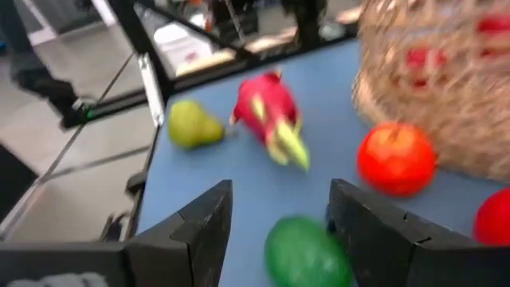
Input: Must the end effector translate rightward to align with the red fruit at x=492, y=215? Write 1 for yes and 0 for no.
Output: 1
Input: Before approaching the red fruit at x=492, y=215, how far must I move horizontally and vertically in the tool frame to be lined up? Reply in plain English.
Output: Shift 16.9 centimeters right and 6.2 centimeters down.
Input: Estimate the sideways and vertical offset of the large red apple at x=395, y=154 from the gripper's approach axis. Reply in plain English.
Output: It's 12.4 centimeters right and 4.0 centimeters down.
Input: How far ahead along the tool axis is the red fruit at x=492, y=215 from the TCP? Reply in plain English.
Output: 6.7 centimeters ahead.
